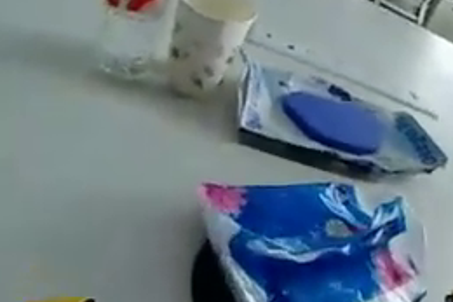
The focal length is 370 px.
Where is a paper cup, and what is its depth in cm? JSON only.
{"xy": [215, 20], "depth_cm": 25.7}
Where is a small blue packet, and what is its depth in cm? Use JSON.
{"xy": [319, 260], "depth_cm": 18.9}
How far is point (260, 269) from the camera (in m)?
0.169
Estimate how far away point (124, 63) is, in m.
0.288
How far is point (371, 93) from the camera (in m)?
0.464
